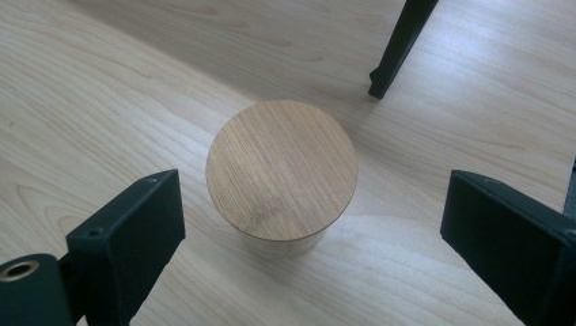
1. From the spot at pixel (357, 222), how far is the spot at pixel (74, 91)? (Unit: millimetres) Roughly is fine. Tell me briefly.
Close to 248 millimetres.
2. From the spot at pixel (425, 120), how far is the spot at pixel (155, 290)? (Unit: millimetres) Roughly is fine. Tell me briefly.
Close to 226 millimetres.
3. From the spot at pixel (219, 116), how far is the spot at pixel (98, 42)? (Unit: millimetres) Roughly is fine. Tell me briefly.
Close to 139 millimetres.
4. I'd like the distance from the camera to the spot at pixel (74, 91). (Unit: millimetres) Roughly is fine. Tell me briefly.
241 millimetres from the camera.
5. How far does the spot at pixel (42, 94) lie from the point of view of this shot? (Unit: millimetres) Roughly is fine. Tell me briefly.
It's about 240 millimetres away.
